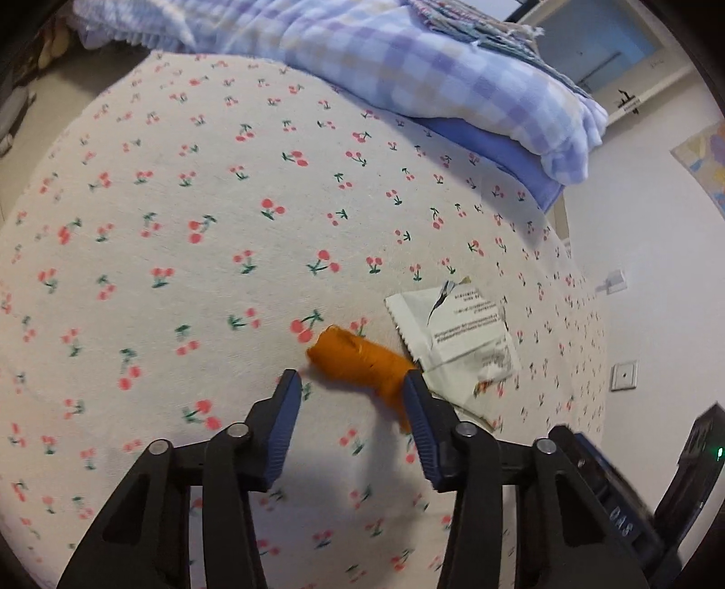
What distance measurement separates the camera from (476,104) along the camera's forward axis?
0.557 feet

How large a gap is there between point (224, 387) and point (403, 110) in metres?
0.259

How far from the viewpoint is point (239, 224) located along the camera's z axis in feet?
0.441

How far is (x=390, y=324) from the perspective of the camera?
156mm

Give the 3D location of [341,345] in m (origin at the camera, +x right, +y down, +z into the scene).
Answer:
(-0.005, 0.017, 0.122)

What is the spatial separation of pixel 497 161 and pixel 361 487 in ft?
1.021

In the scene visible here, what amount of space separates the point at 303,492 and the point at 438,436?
0.270 feet

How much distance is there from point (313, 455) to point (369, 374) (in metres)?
0.048

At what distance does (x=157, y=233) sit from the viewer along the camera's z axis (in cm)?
11.4

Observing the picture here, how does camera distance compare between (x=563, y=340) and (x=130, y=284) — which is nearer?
(x=130, y=284)

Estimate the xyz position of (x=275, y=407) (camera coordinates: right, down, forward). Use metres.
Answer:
(-0.024, 0.031, 0.080)

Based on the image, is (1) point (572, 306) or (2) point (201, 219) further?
(1) point (572, 306)

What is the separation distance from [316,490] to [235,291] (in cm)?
10.4

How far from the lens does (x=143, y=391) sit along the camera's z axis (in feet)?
0.309

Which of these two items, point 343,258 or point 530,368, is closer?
point 343,258

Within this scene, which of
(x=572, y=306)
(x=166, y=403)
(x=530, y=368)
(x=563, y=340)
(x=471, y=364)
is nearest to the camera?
(x=166, y=403)

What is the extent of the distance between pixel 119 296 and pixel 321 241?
4.43 inches

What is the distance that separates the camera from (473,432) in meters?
0.067

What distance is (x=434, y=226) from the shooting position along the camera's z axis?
194 millimetres

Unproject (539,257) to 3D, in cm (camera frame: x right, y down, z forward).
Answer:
(21.1, -5.6, 26.5)

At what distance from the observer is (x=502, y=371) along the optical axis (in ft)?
0.617

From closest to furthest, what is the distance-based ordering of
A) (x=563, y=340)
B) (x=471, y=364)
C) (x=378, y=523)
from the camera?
(x=378, y=523) → (x=471, y=364) → (x=563, y=340)

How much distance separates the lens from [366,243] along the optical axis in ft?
0.540
